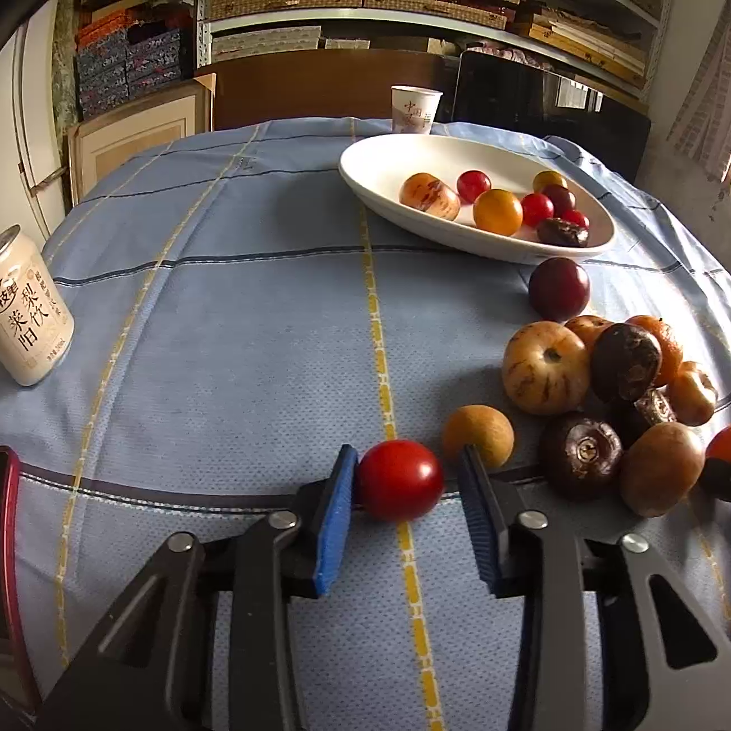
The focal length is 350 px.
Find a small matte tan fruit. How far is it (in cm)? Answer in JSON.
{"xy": [478, 436], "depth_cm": 12.8}
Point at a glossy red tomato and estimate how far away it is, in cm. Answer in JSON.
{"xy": [399, 479], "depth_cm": 10.8}
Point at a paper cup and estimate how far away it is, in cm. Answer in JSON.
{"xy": [415, 110], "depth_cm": 37.7}
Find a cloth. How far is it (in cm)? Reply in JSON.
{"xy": [232, 349], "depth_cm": 16.4}
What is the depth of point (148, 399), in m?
0.138
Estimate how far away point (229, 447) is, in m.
0.133
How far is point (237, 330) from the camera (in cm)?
17.1
